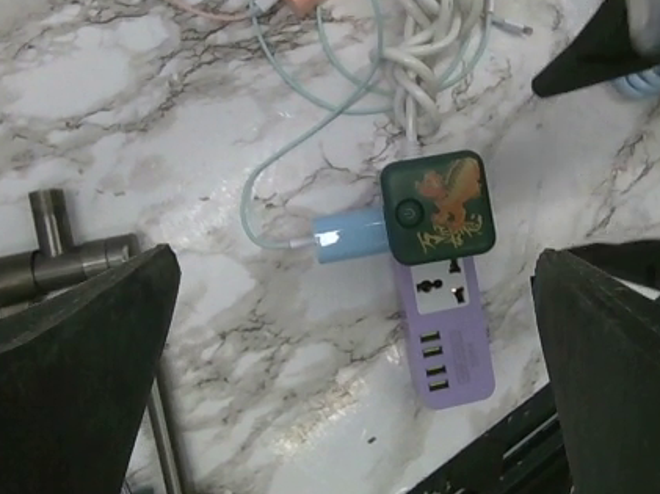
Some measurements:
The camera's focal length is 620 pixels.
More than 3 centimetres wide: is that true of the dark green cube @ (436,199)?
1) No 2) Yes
2)

